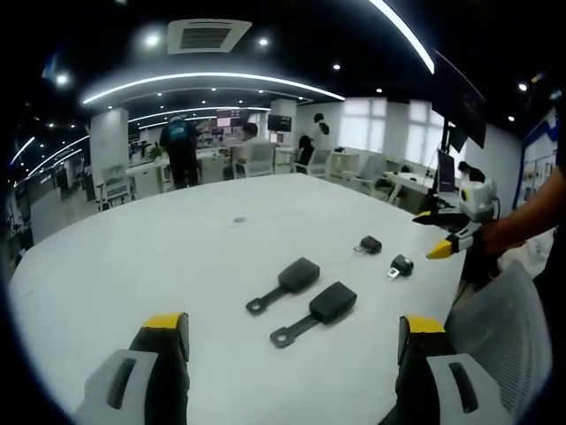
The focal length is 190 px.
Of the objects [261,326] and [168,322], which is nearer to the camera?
[168,322]

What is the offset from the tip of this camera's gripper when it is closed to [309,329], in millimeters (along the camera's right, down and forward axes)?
(27, 98, 142)

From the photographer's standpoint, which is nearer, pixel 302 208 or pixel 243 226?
pixel 243 226

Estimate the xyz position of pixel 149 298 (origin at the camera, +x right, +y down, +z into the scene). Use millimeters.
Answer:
(-267, 134, 265)

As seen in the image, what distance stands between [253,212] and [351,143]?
5420 millimetres

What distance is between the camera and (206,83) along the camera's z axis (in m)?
3.45

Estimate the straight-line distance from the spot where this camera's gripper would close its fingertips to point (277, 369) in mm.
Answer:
151

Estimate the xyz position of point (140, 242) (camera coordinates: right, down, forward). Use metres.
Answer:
(-0.438, 0.041, 0.419)

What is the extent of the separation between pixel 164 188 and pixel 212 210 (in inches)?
93.85

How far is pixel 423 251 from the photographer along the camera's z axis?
1.524 feet

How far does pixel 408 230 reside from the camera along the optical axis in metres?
0.59

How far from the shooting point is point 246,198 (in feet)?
2.54

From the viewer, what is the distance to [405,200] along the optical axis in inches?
93.89

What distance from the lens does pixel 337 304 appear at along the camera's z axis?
0.895ft

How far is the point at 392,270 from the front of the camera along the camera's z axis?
0.39m

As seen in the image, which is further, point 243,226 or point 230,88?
point 230,88

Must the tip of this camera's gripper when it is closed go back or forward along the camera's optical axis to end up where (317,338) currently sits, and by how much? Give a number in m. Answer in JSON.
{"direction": "forward", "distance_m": 0.128}

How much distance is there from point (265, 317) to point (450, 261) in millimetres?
553

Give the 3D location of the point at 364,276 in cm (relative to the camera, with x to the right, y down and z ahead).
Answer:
(16.1, 10.5, 37.4)

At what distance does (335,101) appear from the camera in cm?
499.7

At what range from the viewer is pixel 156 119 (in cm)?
398.7

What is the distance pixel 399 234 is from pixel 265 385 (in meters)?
0.58

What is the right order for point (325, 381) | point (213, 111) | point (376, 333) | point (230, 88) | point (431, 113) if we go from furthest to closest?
point (213, 111), point (230, 88), point (431, 113), point (376, 333), point (325, 381)

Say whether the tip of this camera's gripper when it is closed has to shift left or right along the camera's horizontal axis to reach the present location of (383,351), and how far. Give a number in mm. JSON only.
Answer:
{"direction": "right", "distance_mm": 137}

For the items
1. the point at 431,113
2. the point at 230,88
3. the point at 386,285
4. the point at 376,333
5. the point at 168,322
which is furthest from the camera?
the point at 230,88

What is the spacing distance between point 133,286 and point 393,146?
5418mm

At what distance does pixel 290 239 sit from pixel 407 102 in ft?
17.46
